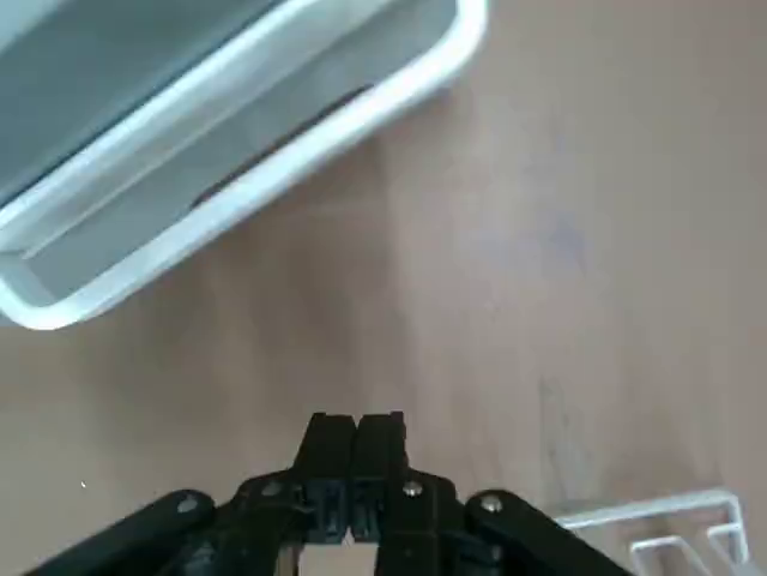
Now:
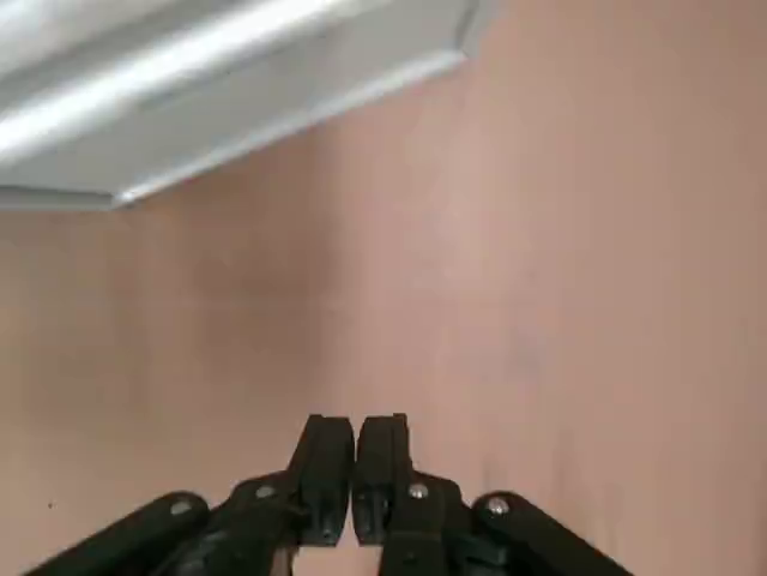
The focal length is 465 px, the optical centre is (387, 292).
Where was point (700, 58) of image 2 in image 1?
out of view
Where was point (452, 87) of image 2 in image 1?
out of view
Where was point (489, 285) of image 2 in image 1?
[504, 156]
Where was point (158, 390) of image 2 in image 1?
[167, 341]
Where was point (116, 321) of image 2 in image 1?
hidden
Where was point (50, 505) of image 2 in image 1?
[83, 483]
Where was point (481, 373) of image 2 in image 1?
[513, 262]
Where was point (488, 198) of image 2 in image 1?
[484, 56]
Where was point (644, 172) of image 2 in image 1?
out of view
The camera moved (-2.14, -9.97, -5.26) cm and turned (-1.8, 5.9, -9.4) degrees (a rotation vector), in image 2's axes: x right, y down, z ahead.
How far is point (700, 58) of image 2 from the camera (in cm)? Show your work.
Same point in image 1: out of view, so can't triangulate
Estimated depth ≈ 39.4 cm
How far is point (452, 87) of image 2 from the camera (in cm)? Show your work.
Same point in image 1: out of view, so can't triangulate
Estimated depth ≈ 39.7 cm
